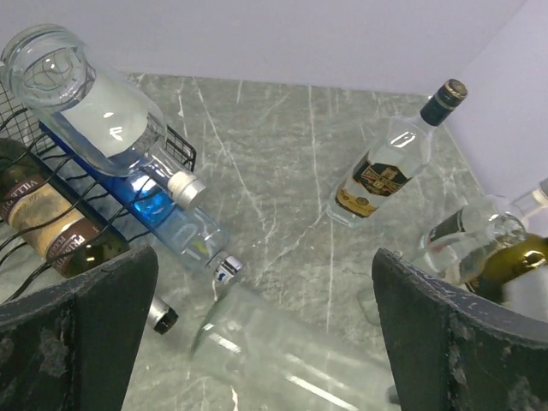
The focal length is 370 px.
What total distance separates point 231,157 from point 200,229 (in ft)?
0.643

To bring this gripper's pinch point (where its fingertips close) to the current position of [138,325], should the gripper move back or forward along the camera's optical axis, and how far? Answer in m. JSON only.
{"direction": "back", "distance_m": 0.021}

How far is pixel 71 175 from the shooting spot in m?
0.492

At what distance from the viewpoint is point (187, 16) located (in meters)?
0.585

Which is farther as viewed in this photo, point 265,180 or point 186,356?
point 265,180

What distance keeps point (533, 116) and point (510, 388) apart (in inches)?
33.17

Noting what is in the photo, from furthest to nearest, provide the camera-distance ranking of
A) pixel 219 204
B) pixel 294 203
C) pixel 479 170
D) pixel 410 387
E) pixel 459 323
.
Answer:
pixel 479 170 → pixel 294 203 → pixel 219 204 → pixel 410 387 → pixel 459 323

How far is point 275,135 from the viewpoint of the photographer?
0.670 meters

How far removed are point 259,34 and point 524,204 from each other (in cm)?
49.3

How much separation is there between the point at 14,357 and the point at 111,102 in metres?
0.356

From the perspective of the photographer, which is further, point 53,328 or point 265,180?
point 265,180

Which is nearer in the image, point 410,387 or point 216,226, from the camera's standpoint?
point 410,387

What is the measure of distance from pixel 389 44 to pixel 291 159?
32.4 centimetres

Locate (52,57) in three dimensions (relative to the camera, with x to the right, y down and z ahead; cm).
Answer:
(-22.4, -14.9, 37.4)

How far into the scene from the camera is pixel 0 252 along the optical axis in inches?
17.05

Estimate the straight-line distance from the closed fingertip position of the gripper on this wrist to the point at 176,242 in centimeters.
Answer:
30.9

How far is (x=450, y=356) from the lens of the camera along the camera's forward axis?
0.268 ft

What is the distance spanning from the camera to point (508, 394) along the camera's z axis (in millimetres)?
62

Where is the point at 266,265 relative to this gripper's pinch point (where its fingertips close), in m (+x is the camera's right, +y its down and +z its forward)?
(-0.006, 0.069, 0.384)

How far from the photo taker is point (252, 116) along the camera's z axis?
67.6 centimetres

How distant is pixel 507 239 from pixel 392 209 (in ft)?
1.050

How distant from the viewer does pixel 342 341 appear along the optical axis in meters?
0.512

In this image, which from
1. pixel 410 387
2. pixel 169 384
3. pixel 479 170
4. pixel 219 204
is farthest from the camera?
pixel 479 170

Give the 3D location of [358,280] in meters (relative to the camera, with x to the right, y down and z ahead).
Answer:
(0.131, 0.116, 0.570)

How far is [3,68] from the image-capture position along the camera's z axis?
363 millimetres

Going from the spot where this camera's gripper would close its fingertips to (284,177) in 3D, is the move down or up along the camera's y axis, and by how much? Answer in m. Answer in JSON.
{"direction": "up", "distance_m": 0.065}

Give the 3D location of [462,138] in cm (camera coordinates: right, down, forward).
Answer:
(45.3, -16.1, 87.6)
